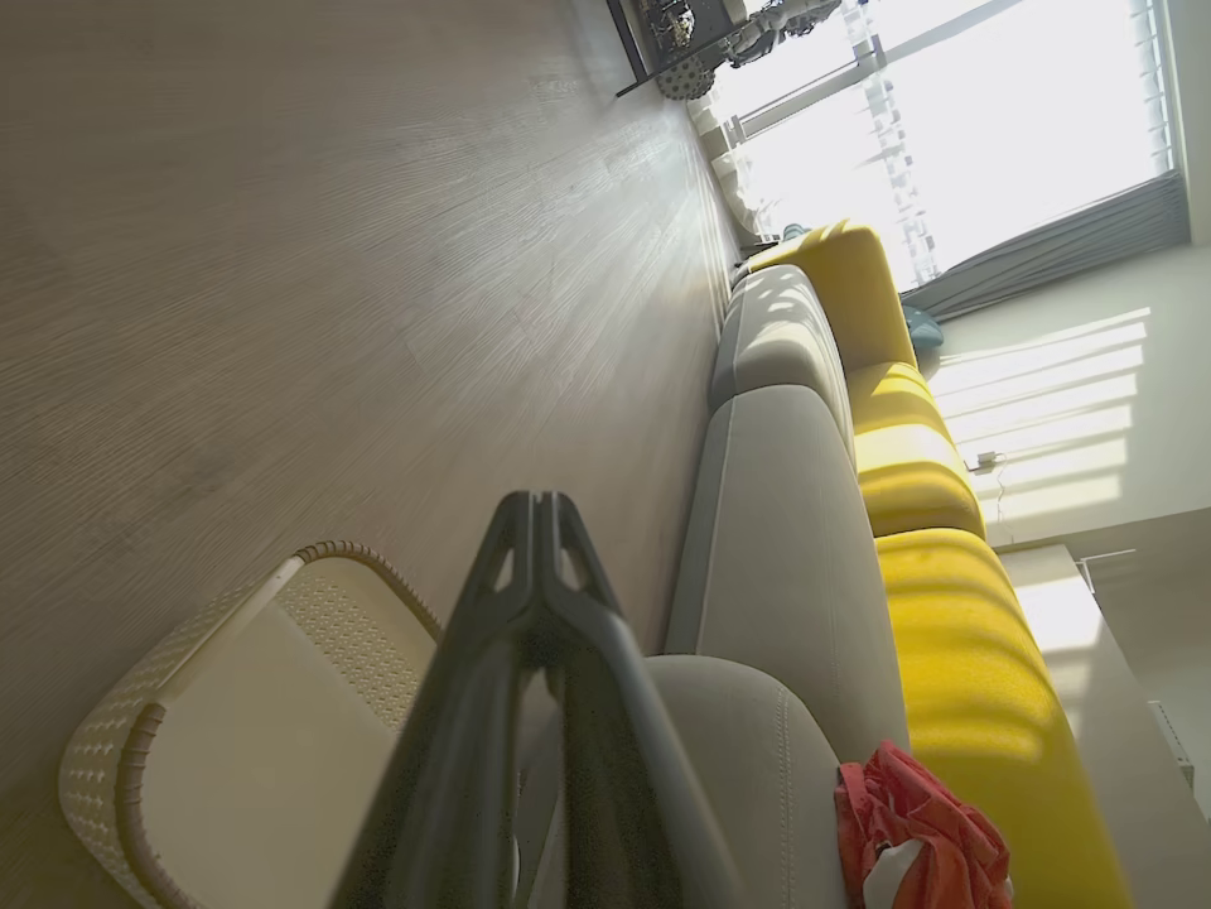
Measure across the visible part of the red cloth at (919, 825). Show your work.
Physical size ≈ 13.2 cm
Opposite edges: (839, 825), (992, 825)
Size in the image = 992 − 839 = 153 px
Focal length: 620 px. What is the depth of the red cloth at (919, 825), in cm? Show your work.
Depth = focal length × physical size ÷ size in the image = 620 × 13.2 ÷ 153 = 53.5 cm
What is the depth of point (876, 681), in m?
1.028
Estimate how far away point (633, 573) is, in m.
1.197
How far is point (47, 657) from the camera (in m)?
0.396
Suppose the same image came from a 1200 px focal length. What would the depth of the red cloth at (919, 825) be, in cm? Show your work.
Depth = focal length × physical size ÷ size in the image = 1200 × 13.2 ÷ 153 = 103.5 cm
